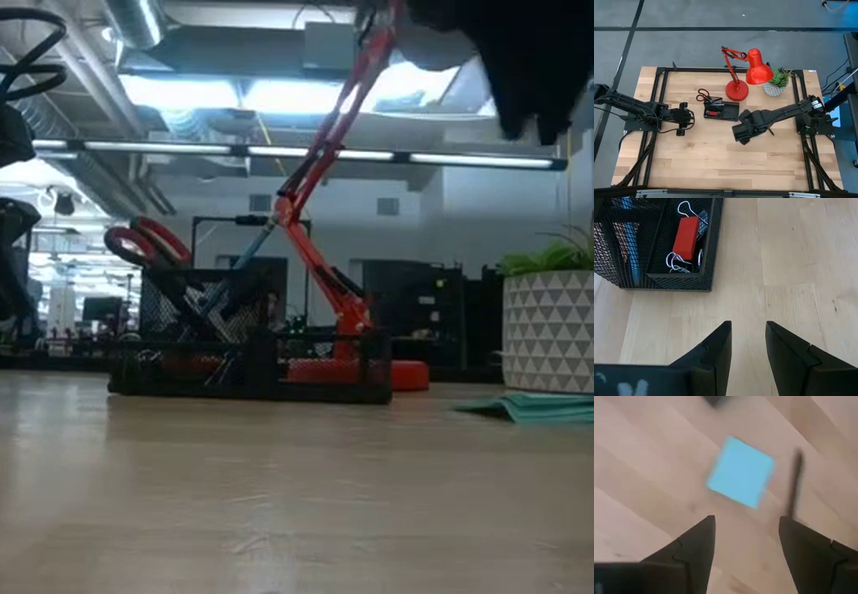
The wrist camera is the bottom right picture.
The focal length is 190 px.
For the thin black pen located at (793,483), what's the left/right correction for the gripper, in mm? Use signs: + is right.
+87
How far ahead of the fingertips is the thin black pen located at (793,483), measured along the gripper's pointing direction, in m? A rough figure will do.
0.17
